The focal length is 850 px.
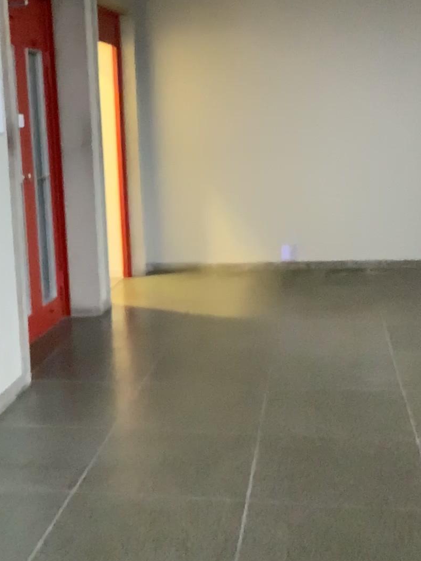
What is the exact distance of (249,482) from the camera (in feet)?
11.4

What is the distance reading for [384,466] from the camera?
360cm

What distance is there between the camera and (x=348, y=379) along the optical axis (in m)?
4.68

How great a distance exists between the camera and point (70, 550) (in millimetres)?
2951

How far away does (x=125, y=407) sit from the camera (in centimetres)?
434

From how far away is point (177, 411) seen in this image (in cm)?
427

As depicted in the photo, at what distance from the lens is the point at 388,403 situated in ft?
14.1

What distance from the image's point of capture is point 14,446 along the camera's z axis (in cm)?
385

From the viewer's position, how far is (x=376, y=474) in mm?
3525
